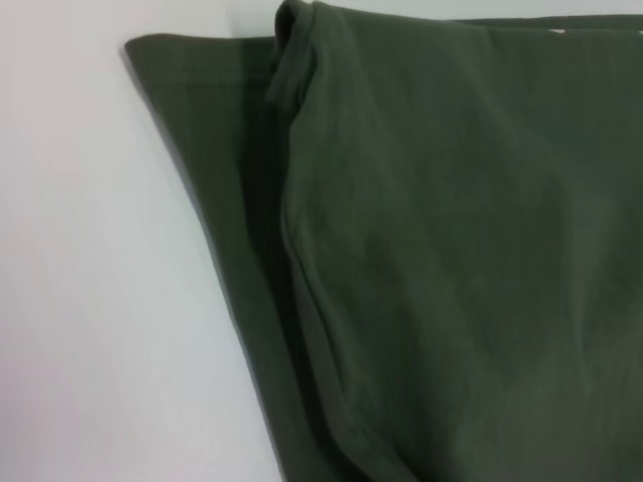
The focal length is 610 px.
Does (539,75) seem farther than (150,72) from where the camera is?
Yes

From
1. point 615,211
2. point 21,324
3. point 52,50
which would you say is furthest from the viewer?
point 615,211

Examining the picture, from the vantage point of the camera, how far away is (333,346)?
0.661 feet

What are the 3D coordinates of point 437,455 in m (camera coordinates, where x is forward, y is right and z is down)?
(0.200, 0.040, 0.068)

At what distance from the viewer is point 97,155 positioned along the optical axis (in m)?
0.201

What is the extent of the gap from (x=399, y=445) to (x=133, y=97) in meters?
0.149

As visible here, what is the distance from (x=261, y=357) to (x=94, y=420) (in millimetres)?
53

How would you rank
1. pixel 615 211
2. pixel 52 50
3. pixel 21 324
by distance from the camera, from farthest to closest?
1. pixel 615 211
2. pixel 52 50
3. pixel 21 324

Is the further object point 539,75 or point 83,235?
point 539,75

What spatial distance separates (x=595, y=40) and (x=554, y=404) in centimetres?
21.0

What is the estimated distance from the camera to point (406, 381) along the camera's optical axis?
0.670ft

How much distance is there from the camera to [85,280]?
185mm

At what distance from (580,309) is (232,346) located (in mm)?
136

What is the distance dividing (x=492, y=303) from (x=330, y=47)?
0.352 feet

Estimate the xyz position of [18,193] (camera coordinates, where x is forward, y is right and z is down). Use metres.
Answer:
(0.186, -0.089, -0.016)

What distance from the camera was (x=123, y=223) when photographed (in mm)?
196

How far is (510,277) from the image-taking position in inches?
9.04

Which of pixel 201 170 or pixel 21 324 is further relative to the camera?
pixel 201 170

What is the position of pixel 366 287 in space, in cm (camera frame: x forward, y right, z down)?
(20.9, 1.8, 1.5)

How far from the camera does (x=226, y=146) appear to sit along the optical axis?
21.9 centimetres

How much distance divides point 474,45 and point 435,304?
128 millimetres

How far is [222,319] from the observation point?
19.9cm

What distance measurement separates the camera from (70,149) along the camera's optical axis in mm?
198
